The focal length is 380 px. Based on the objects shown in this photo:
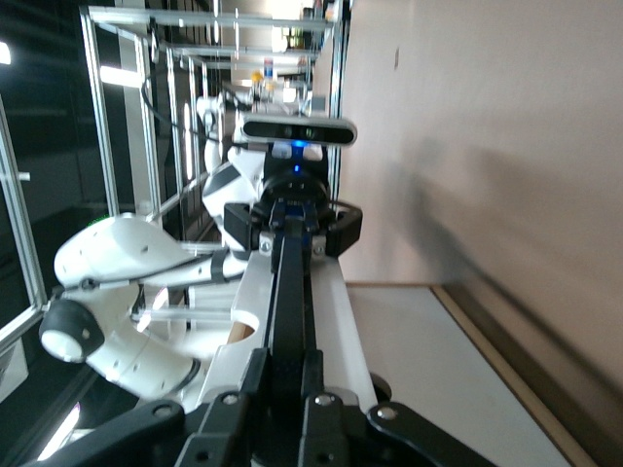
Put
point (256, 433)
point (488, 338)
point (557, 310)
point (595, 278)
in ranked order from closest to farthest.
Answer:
point (256, 433)
point (595, 278)
point (557, 310)
point (488, 338)

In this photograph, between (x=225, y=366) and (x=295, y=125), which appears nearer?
(x=225, y=366)

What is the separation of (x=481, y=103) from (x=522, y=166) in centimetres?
9.1

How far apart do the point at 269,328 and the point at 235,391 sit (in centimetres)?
5.9

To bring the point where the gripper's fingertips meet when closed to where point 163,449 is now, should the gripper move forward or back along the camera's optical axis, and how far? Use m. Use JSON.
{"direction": "back", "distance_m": 0.060}

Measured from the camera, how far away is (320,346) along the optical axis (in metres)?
0.189

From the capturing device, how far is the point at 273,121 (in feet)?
1.034

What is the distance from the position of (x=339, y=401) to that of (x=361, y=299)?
26.1 centimetres

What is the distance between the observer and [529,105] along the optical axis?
0.263 meters

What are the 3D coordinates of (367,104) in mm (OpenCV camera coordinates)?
(123, -300, 865)

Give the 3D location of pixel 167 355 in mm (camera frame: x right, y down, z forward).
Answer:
(-262, 217, 674)

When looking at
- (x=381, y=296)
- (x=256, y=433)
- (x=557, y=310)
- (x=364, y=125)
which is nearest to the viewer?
(x=256, y=433)

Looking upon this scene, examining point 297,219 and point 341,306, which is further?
point 297,219

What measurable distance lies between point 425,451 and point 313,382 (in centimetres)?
4.7

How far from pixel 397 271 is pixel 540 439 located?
369 mm

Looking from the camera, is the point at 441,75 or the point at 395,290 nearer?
the point at 395,290

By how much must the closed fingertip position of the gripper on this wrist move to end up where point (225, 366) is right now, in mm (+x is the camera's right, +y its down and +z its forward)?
(-31, 2, 12)

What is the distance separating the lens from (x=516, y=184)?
274mm

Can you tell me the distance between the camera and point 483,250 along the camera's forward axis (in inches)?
12.55

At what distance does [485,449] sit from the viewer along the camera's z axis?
0.688ft

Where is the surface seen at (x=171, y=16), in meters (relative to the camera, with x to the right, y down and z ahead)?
(-0.638, -0.984, 1.675)

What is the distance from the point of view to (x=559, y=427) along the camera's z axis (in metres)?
0.217

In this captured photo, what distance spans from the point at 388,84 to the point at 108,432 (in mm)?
680

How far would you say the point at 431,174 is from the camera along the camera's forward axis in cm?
44.6

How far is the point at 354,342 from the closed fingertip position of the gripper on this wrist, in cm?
4.4

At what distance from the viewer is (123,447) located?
0.313 ft

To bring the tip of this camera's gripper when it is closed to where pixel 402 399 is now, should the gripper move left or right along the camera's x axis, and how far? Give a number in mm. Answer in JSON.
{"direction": "right", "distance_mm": 69}
